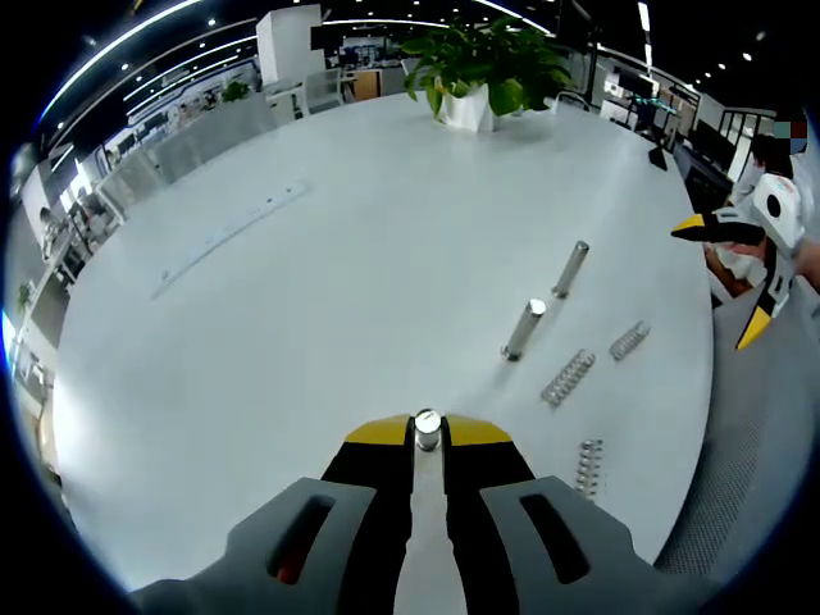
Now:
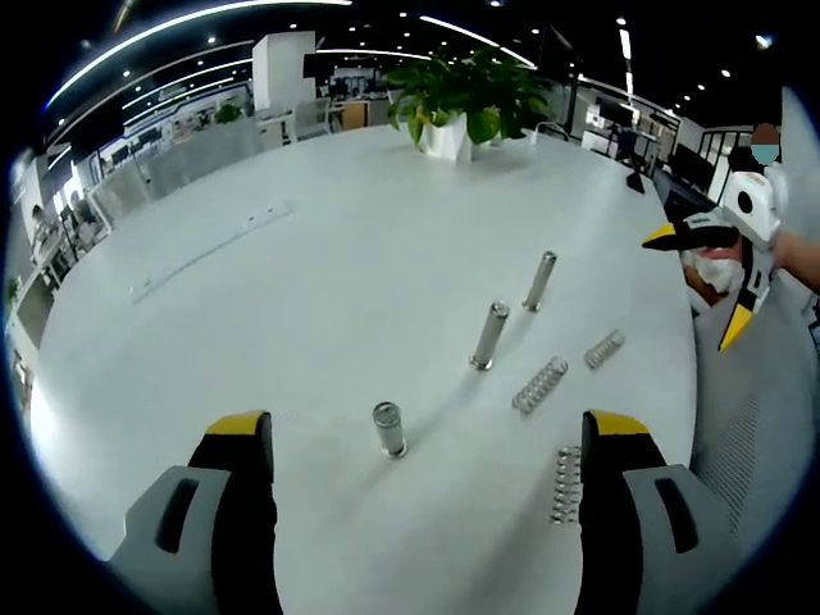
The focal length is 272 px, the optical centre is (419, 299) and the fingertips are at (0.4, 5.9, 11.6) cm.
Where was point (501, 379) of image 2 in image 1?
[531, 371]
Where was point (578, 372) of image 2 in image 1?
[604, 364]
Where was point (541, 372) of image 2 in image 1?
[569, 364]
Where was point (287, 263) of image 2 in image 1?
[310, 248]
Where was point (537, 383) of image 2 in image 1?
[565, 376]
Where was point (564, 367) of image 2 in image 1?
[591, 359]
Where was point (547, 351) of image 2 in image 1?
[575, 342]
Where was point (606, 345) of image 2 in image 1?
[631, 337]
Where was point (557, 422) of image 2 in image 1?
[583, 414]
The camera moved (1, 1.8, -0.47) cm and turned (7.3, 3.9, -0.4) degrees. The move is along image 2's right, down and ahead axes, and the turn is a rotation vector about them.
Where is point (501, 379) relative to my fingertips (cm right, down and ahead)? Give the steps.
In image 1: (531, 371)
Lens distortion: small
Corrected for the turn = (531, 371) rotated by (-7.3, -3.9, 0.4) degrees = (514, 408)
Disparity in y = 408 - 379 = 29 px
Pixels from centre = 408 - 299 = 109 px
Depth = (focal length * move down - pixels from centre * move ahead) / disparity = (272 * 1.8 - 109 * (-0.47)) / 29 = (489.6 - (-51.23)) / 29 = 540.83 / 29 = 18.6 cm
Right of the camera ~ 6.0 cm
Down from the camera ~ 5.9 cm
From the fingertips = (right, down, depth) - fingertips = (6.0, 5.9, 18.6) - (0.4, 5.9, 11.6) = (5.6, 0.0, 7.0) cm
Would closing now pinch that exact spot? no
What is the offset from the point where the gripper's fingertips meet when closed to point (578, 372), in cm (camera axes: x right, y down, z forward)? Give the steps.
In image 1: (604, 364)
Lens distortion: significant, but it mostly cancels in the depth
Corrected for the turn = (604, 364) rotated by (-7.3, -3.9, 0.4) degrees = (584, 400)
Disparity in y = 400 - 372 = 28 px
Pixels from centre = 400 - 299 = 101 px
Depth = (focal length * move down - pixels from centre * move ahead) / disparity = (272 * 1.8 - 101 * (-0.47)) / 28 = (489.6 - (-47.47)) / 28 = 537.07 / 28 = 19.2 cm
Right of the camera ~ 13.1 cm
Down from the camera ~ 6.0 cm
From the fingertips = (right, down, depth) - fingertips = (13.1, 6.0, 19.2) - (0.4, 5.9, 11.6) = (12.7, 0.1, 7.6) cm
Would closing now pinch that exact spot? no
